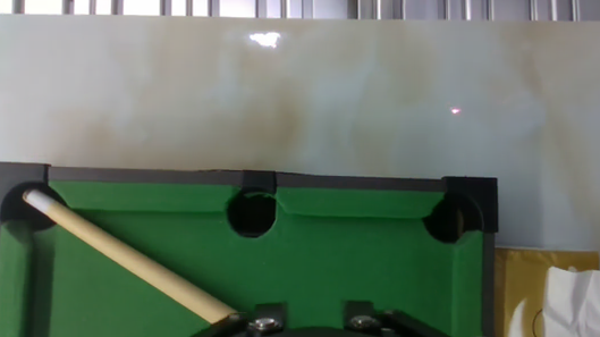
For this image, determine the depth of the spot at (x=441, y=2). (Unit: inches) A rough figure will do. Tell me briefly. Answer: 18 in from the camera.
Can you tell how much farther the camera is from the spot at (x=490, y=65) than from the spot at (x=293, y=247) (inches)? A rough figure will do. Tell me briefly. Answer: Close to 3 in.
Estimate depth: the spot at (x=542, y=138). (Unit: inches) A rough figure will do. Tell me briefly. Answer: The camera is 17 in from the spot at (x=542, y=138).
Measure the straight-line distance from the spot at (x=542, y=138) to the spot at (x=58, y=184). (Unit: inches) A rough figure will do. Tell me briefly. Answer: Best guess: 15 in.
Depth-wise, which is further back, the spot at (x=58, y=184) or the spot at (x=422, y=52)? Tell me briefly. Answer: It's the spot at (x=422, y=52).
